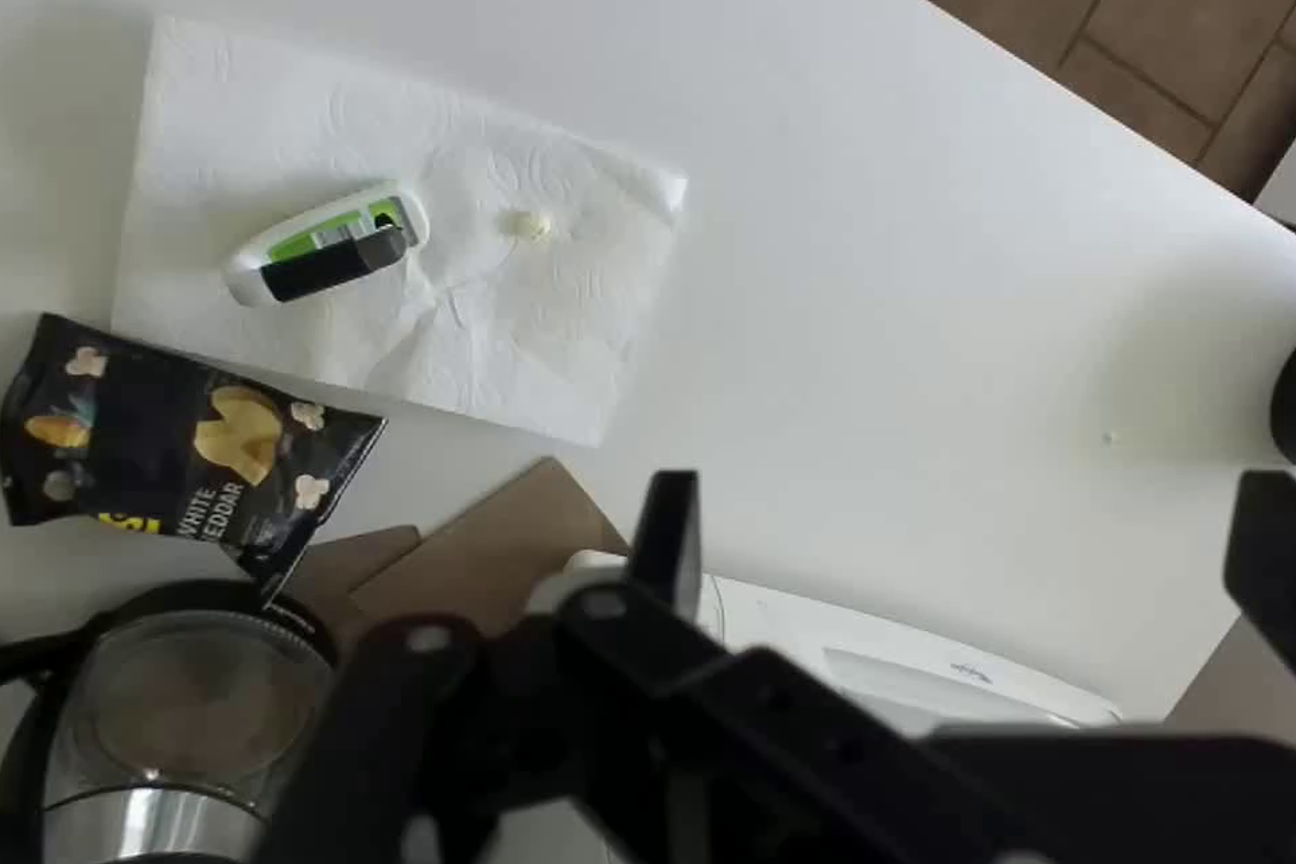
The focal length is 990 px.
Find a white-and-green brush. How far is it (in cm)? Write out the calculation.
Position in the image: (322, 246)
Opposite edges: (228, 285), (424, 209)
Apparent span = √((424 − 228)² + (285 − 209)²) = 210 px
True span ≈ 10.3 cm
Depth = focal length × true span / apparent span = 990 × 10.3 / 210 = 48.6 cm
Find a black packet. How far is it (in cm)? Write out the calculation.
Position in the image: (163, 447)
Opposite edges: (157, 532), (209, 364)
Apparent span = √((209 − 157)² + (532 − 364)²) = 176 px
True span ≈ 9.5 cm
Depth = focal length × true span / apparent span = 990 × 9.5 / 176 = 53.4 cm
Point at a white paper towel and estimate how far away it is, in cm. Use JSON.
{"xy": [606, 312], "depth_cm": 60.9}
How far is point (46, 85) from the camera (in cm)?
48.7
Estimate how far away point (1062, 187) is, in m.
0.67
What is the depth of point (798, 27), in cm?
57.5
